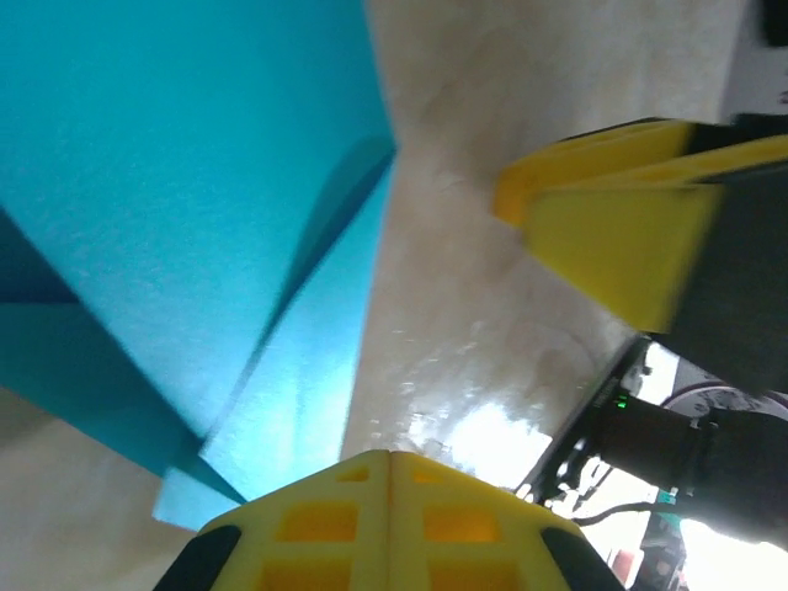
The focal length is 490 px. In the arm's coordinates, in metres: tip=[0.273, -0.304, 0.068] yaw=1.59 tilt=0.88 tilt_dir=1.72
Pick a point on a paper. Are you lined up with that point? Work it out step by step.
Paper: at (185, 185)
Going straight down, the gripper lands at: (249, 394)
Offset right in the image ~ -0.010 m
Offset up in the image ~ 0.053 m
Image right, in the arm's axes = (cos(yaw), sin(yaw)) = (cos(1.59), sin(1.59)) = (-0.019, 1.000)
Image up, in the arm's axes = (-sin(yaw), cos(yaw)) = (-1.000, -0.019)
Move = offset right * image right + offset up * image up = -0.010 * (-0.019, 1.000) + 0.053 * (-1.000, -0.019) = (-0.053, -0.011) m
Target = tip + move = (0.273, -0.304) + (-0.053, -0.011) = (0.220, -0.315) m
Distance to move = sqrt((-0.053)**2 + (-0.011)**2) = 0.054 m
Lined up (within 0.02 m)? 0.054 >= 0.02, so no
